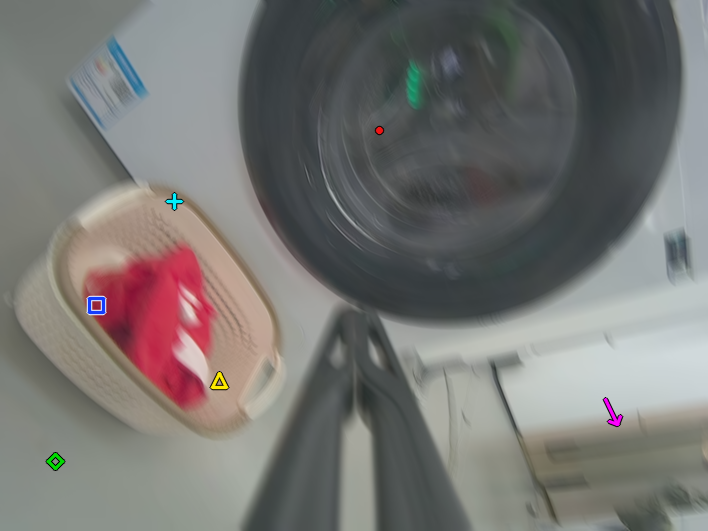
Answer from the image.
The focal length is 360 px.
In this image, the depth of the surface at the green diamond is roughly 372 millimetres.
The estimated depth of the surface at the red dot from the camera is 483 millimetres.
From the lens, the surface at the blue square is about 411 millimetres away.
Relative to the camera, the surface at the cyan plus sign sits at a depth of 464 millimetres.
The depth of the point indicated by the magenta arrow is 3367 millimetres.
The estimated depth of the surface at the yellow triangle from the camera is 528 millimetres.
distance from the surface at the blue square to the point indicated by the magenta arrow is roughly 4430 millimetres
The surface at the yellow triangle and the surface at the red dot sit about 423 millimetres from each other.
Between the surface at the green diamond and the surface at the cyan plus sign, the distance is 320 millimetres.
